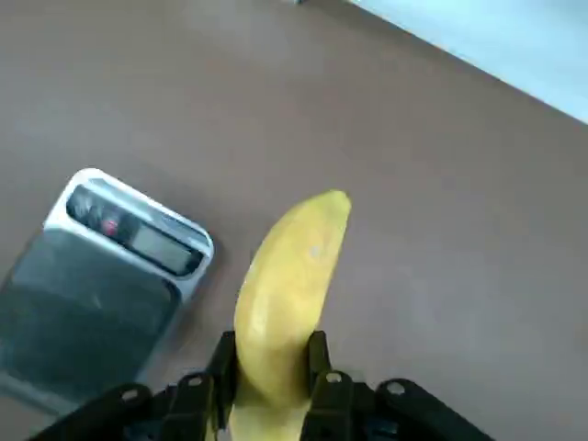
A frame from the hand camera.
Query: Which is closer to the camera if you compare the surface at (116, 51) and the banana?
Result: banana
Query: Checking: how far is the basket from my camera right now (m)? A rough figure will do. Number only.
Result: Basket not found
